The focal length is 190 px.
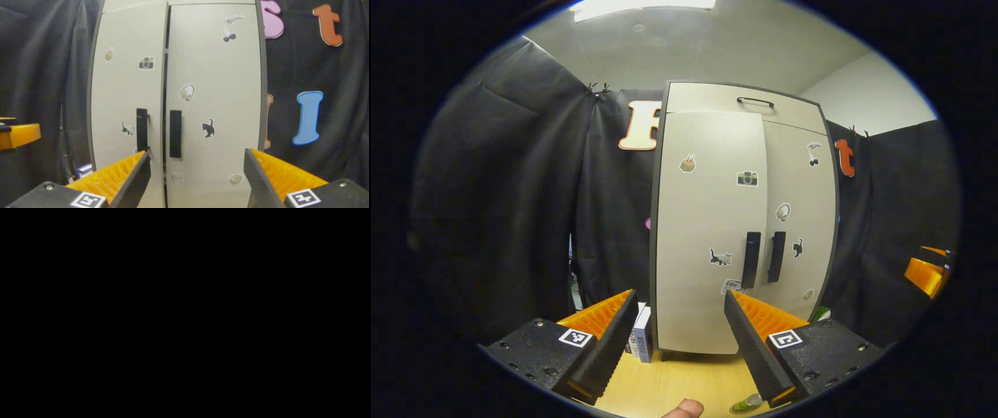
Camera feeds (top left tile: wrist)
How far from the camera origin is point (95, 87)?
0.489m

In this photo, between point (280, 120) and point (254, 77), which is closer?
point (254, 77)

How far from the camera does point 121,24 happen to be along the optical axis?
46.5 centimetres

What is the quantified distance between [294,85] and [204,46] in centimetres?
55.6

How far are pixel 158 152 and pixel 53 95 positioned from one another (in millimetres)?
708

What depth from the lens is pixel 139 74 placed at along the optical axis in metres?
0.451

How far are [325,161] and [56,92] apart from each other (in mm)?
1461

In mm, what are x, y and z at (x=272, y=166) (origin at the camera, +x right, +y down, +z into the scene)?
(62, 54, 119)

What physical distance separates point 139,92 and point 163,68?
9.0cm

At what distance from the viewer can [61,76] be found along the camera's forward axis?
0.779m

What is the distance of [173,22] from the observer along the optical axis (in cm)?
46.2

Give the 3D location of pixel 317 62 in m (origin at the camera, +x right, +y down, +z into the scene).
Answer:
(0.649, -0.206, 0.723)

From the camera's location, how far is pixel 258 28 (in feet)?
1.434

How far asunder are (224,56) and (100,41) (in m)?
0.358

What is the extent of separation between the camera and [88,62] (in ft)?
2.629

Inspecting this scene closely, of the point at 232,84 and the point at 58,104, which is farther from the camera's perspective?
the point at 58,104

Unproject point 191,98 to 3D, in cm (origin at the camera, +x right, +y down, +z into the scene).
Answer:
(1.7, -1.4, 46.4)

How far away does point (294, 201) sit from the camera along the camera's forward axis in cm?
6.8

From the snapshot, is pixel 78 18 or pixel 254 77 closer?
pixel 254 77

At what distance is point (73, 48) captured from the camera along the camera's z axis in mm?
773

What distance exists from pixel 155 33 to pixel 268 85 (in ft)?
1.879
